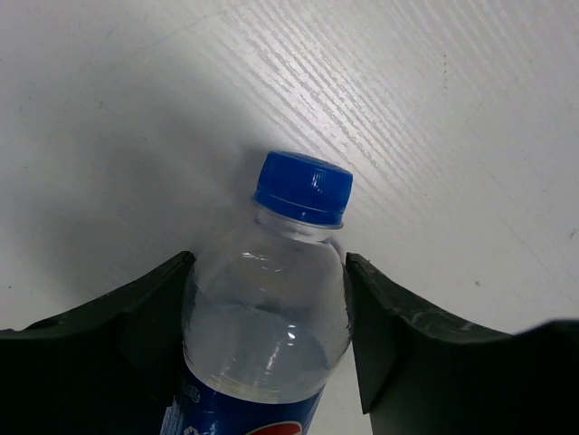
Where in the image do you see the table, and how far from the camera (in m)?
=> (435, 109), 0.142m
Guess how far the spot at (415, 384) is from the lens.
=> 0.067m
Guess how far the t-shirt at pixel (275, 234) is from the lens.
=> no t-shirt in view
